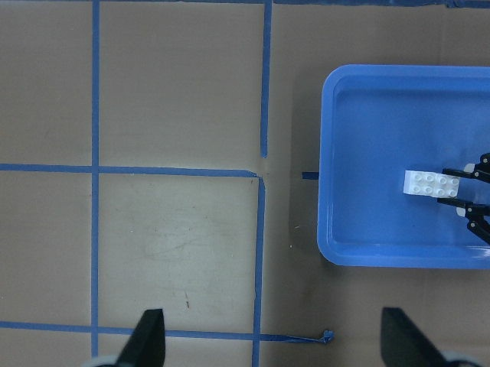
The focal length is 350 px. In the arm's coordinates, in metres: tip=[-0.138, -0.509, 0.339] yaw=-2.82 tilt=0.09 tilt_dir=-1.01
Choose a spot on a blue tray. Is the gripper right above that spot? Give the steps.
Blue tray: pixel (393, 118)
Going straight down, the gripper lands at: (263, 218)
Error right in the image ≈ 0.183 m
Error up in the image ≈ 0.136 m
Image right, in the arm's axes = (cos(yaw), sin(yaw)) = (cos(-2.82), sin(-2.82)) = (-0.949, -0.316)
Image up, in the arm's axes = (-sin(yaw), cos(yaw)) = (0.316, -0.949)
Move = error right × image right + error up × image up = 0.183 × (-0.949, -0.316) + 0.136 × (0.316, -0.949) = (-0.131, -0.187) m
Goal = tip + move = (-0.138, -0.509) + (-0.131, -0.187) = (-0.269, -0.696) m
Distance to move = √((-0.131)² + (-0.187)²) = 0.228 m
Lined up (within 0.02 m)? 0.228 ≥ 0.02, so no
